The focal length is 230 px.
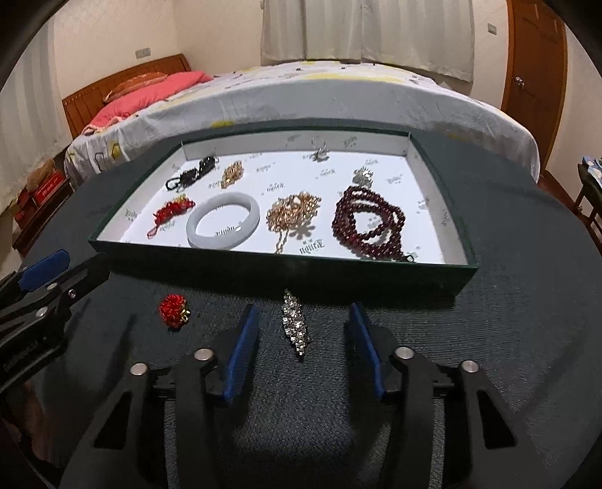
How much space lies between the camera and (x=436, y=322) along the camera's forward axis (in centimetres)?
12.3

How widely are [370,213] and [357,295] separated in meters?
0.081

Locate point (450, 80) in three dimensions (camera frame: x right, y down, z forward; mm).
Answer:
(1131, -1336, 1140)

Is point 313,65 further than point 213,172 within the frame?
Yes

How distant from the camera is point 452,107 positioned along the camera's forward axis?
1.138 ft

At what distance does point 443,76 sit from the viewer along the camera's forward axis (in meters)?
1.135

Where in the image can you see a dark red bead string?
(367, 226)

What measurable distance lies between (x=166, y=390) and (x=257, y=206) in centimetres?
16.1

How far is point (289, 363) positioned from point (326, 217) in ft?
0.390

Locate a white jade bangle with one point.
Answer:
(224,219)

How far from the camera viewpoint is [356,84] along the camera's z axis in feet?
1.269

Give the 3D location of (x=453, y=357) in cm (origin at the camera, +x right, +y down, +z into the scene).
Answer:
(8.9, 6.3, 10.6)

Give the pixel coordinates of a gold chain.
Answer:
(292, 214)

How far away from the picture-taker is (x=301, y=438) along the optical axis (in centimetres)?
8.9

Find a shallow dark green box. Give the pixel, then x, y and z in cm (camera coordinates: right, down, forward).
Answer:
(263, 263), at (-2.3, 0.6, 12.8)

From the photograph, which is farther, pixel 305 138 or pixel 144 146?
pixel 144 146

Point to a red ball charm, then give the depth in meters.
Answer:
[174,309], 0.129 meters

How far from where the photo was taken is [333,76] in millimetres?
439

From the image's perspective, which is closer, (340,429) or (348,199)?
(340,429)

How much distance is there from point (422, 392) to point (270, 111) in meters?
0.564

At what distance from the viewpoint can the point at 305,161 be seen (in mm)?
259

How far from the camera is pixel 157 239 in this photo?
19.1 cm
